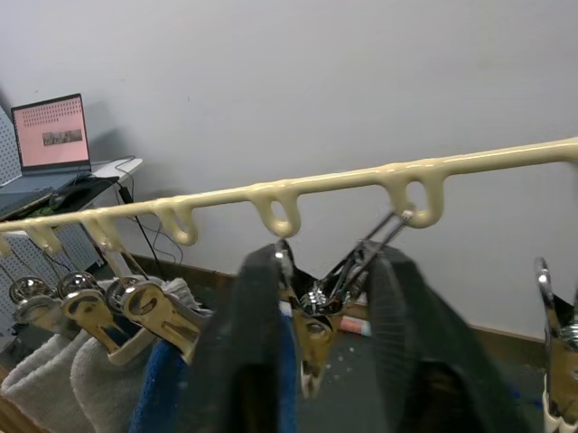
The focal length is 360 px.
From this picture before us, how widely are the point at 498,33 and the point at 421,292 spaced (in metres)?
0.73

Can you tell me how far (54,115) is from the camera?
3.589 ft

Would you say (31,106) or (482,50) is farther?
(31,106)

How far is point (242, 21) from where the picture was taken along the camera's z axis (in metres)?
0.80

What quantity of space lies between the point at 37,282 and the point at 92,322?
0.04 meters

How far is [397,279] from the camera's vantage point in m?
0.08

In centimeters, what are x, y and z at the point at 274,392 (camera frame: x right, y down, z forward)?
(-0.3, 3.5, 6.8)

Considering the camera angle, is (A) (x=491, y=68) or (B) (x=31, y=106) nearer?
(A) (x=491, y=68)

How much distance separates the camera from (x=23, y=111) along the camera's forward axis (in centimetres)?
114.1

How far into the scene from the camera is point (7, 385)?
5.92 inches

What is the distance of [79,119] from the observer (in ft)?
3.47

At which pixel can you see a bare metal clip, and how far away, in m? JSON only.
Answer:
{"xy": [311, 301], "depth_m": 0.102}

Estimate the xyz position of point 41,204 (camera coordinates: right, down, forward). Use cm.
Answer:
(-65.8, -2.4, 92.4)

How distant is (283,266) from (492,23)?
0.73 meters

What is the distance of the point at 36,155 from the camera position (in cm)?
115.3

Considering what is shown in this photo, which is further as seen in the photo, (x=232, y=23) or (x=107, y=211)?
(x=232, y=23)

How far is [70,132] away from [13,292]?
3.678 ft

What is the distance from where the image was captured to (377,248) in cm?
9.2
